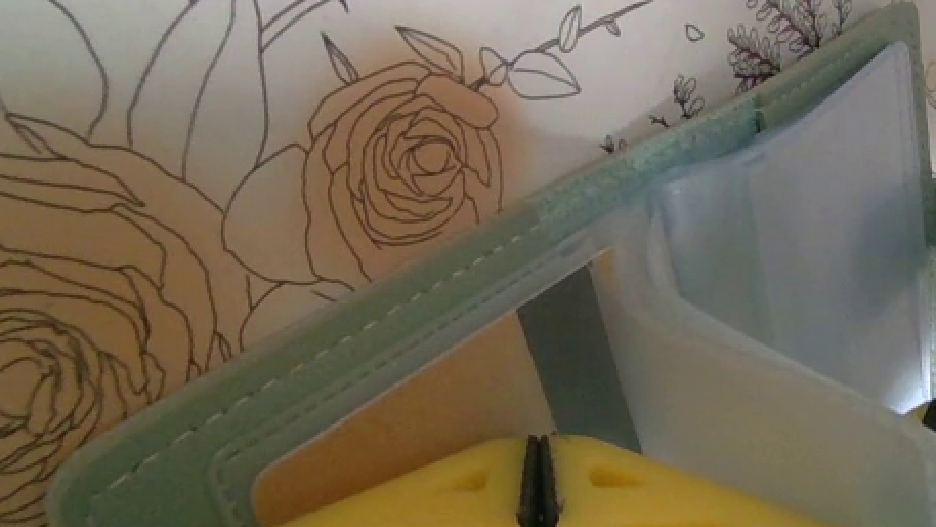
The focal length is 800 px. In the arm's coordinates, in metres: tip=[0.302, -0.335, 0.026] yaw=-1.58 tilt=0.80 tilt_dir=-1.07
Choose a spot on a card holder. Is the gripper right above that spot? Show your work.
Card holder: pixel (435, 288)
Going straight down, the gripper lands at: (500, 450)
Error right in the picture ≈ -0.009 m
Error up in the picture ≈ 0.022 m
Picture right, in the arm's axes = (cos(yaw), sin(yaw)) = (cos(-1.58), sin(-1.58)) = (-0.009, -1.000)
Picture up, in the arm's axes = (-sin(yaw), cos(yaw)) = (1.000, -0.009)
Move = error right × picture right + error up × picture up = -0.009 × (-0.009, -1.000) + 0.022 × (1.000, -0.009) = (0.022, 0.009) m
New position = tip + move = (0.302, -0.335) + (0.022, 0.009) = (0.324, -0.326) m
Length of the move = √(0.022² + 0.009²) = 0.024 m
Lined up (within 0.02 m)? 0.024 ≥ 0.02, so no
